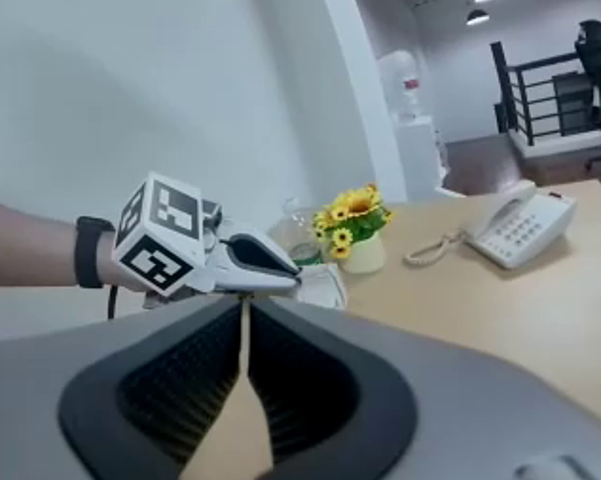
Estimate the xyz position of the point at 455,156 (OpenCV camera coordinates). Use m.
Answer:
(2.147, -1.025, 3.659)

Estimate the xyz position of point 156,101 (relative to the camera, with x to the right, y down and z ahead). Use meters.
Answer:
(-0.380, -0.355, 0.631)

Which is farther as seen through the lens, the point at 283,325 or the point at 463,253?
the point at 463,253

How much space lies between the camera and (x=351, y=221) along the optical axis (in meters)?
0.592

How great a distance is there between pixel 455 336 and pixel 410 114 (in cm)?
164.4

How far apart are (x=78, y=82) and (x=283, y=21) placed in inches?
37.05

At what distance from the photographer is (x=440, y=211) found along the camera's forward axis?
2.617ft

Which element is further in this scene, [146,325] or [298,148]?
[298,148]

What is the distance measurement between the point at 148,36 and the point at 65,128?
0.362 meters

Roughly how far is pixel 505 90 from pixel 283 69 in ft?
11.392

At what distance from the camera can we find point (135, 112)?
589mm

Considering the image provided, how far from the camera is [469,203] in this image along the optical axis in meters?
0.775

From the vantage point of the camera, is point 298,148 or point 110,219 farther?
point 298,148

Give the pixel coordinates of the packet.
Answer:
[325,285]

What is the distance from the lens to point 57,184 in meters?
0.465

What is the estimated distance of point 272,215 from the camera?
105.5 cm

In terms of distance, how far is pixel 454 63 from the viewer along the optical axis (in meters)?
4.193

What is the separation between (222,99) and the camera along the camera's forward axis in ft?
2.699
